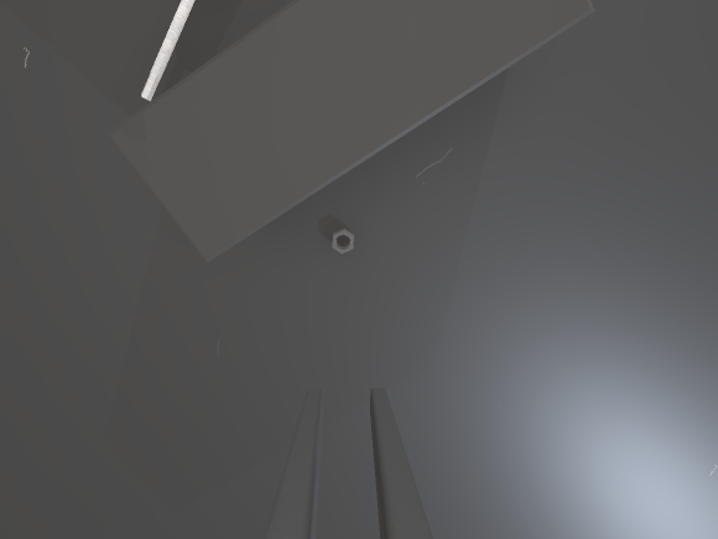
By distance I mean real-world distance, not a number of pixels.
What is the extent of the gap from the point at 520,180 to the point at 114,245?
189mm

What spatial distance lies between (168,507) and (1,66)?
23.0 cm

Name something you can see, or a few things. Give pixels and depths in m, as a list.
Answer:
- nut (343,248): 0.221 m

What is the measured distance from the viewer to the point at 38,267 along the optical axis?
0.223 meters

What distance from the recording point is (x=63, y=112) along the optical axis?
0.664 ft

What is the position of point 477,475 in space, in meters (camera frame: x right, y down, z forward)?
(0.066, 0.114, 0.266)

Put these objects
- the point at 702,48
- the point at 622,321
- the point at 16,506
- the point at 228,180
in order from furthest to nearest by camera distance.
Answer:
the point at 16,506
the point at 622,321
the point at 702,48
the point at 228,180

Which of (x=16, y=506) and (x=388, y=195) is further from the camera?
(x=16, y=506)

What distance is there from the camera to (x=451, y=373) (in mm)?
246

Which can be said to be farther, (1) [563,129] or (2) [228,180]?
(1) [563,129]

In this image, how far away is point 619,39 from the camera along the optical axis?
0.200 m

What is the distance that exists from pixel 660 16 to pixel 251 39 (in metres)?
0.175

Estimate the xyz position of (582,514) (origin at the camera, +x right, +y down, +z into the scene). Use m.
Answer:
(0.129, 0.141, 0.277)

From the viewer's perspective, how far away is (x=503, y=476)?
0.876ft

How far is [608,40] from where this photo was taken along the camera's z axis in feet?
0.657

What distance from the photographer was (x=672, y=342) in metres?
0.245

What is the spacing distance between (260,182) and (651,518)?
295 mm

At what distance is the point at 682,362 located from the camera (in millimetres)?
249
